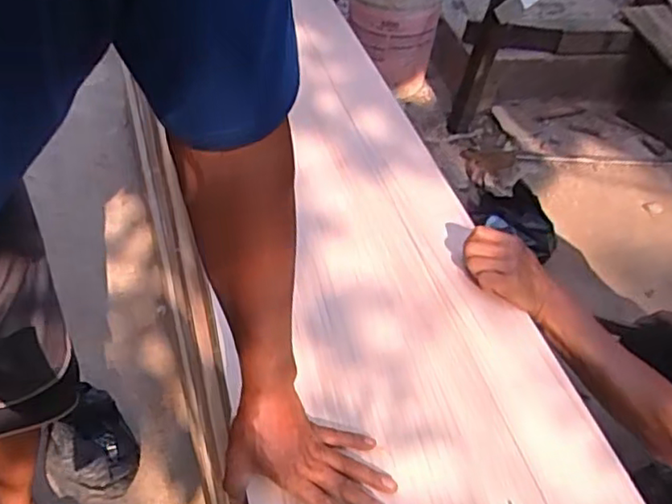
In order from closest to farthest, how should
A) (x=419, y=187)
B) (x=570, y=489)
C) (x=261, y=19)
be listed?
(x=261, y=19) < (x=570, y=489) < (x=419, y=187)

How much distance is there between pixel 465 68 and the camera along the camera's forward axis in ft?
6.999

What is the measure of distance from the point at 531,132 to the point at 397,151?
1308 millimetres

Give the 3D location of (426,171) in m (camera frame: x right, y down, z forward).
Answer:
(0.145, -0.127, 1.073)

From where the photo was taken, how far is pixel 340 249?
88.0 centimetres

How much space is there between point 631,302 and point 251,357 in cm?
143.7

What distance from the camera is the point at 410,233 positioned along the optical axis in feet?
3.039

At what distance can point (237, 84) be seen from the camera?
393 mm

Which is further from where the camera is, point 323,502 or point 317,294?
point 317,294

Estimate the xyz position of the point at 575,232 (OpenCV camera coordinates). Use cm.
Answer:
(68.9, -4.7, 191.9)

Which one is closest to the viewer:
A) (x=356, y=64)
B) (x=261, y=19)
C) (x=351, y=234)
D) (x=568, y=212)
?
(x=261, y=19)

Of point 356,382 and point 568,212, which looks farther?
point 568,212

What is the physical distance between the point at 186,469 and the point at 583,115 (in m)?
1.871

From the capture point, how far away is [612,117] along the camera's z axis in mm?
2355

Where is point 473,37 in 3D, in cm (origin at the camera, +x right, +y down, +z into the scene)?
(42.6, -66.9, 213.7)

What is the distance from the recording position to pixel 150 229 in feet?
5.178

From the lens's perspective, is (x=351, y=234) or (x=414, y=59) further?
(x=414, y=59)

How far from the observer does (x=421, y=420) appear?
0.683 metres

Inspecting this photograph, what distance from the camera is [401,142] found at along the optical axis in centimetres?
112.0

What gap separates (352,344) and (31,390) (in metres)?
0.417

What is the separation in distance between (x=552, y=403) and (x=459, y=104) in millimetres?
1544

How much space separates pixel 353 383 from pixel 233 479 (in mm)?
190

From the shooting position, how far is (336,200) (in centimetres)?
95.2
